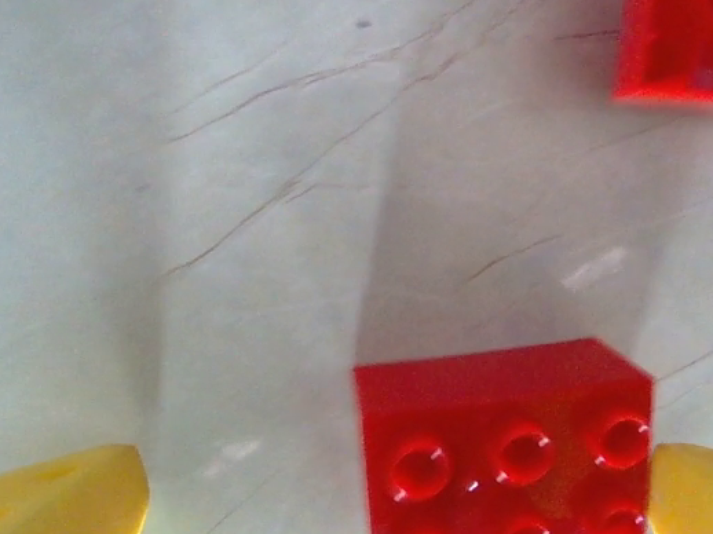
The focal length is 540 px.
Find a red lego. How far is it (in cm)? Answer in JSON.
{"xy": [507, 456], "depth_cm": 8.2}
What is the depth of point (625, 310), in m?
0.10
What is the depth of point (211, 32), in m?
0.08
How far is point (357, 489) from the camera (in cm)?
10.4
